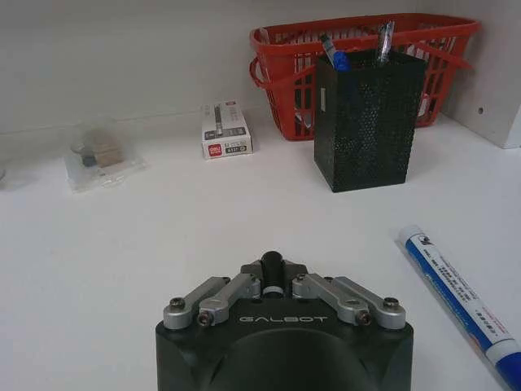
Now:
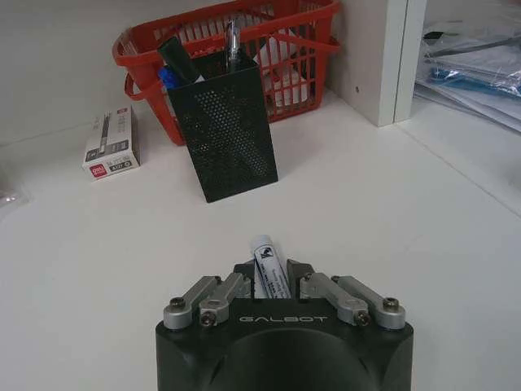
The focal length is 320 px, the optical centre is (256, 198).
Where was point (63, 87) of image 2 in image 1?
[180, 75]
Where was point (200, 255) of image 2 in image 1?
[335, 237]
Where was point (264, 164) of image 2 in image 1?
[399, 163]
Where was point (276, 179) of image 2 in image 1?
[403, 181]
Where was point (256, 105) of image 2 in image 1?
[411, 101]
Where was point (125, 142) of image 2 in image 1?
[241, 128]
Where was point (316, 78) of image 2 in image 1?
[439, 94]
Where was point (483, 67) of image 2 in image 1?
out of view
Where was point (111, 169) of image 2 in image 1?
[227, 150]
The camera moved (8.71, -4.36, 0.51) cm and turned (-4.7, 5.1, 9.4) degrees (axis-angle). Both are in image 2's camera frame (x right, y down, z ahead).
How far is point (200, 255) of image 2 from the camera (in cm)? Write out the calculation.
Same point in image 1: (335, 237)
Lens distortion: small
Without the rotation = (335, 237) rotated by (4.7, -5.1, -9.4) degrees = (308, 199)
Parallax in x = 308 - 200 = 108 px
Pixels from centre = 308 - 256 = 52 px
Depth = (focal length × move right - pixels from centre × move ahead) / parallax = (320 × 8.71 - 52 × 0.51) / 108 = (2787.2 - 26.52) / 108 = 2760.68 / 108 = 25.6 cm
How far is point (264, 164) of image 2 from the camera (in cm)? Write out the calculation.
Same point in image 1: (399, 163)
Lens distortion: small
Without the rotation = (399, 163) rotated by (4.7, -5.1, -9.4) degrees = (359, 118)
Parallax in x = 359 - 264 = 95 px
Pixels from centre = 359 - 256 = 103 px
Depth = (focal length × move right - pixels from centre × move ahead) / parallax = (320 × 8.71 - 103 × 0.51) / 95 = (2787.2 - 52.53) / 95 = 2734.67 / 95 = 28.8 cm
